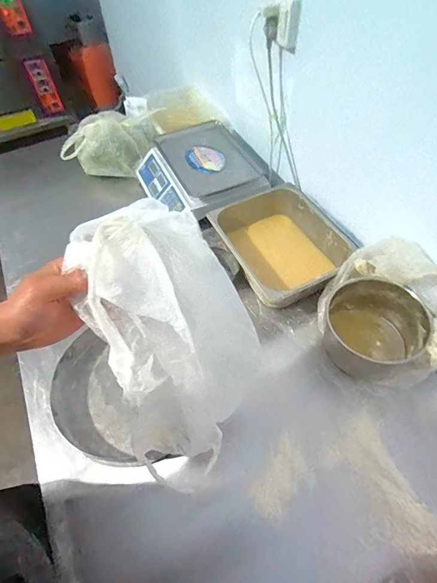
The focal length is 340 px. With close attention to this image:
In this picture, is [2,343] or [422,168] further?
[422,168]

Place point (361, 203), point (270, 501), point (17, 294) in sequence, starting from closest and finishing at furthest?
point (17, 294)
point (270, 501)
point (361, 203)

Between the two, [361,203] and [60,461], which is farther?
[361,203]

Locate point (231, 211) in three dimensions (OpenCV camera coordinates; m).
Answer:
(0.036, -0.223, 0.947)

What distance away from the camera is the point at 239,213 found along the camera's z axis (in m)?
0.957

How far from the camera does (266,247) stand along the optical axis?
3.398 ft

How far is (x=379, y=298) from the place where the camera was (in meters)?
0.748

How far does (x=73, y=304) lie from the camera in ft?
1.154

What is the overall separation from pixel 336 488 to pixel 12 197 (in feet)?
4.759

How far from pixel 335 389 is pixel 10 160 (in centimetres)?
127.2

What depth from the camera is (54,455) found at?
0.662 metres

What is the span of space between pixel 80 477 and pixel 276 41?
39.39 inches

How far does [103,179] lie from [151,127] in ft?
0.811

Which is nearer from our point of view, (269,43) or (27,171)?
(269,43)

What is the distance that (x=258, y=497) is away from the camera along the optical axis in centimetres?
60.8

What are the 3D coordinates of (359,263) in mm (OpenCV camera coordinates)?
(300, -61, 724)

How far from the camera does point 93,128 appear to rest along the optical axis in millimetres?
1119

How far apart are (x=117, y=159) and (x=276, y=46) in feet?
1.881

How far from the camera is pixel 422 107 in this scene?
747 millimetres

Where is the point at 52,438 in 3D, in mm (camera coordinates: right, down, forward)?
(-332, 295, 683)

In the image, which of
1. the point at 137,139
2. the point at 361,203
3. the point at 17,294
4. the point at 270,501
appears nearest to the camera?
the point at 17,294

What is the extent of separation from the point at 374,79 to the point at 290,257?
19.17 inches

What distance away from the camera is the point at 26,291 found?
1.088 feet
